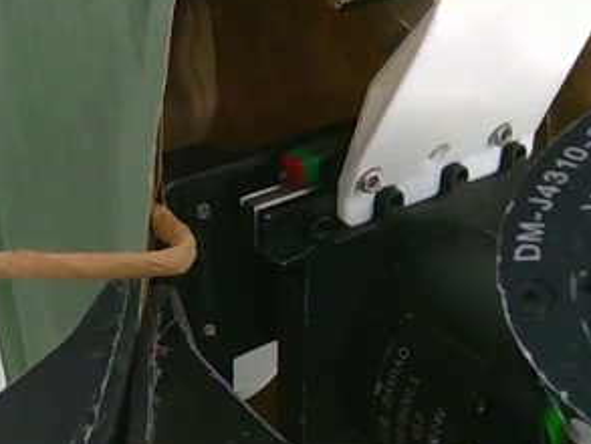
Q: Give the range difference of the spot at pixel column 460, row 285 relative to the spot at pixel column 555, row 172.
A: about 6.8 centimetres
Q: Quick check: how far is the spot at pixel column 430, row 247 from the spot at pixel column 460, row 285?
A: about 1.3 centimetres
Q: What is the distance between the camera and the spot at pixel column 81, row 386?
A: about 9.0 centimetres
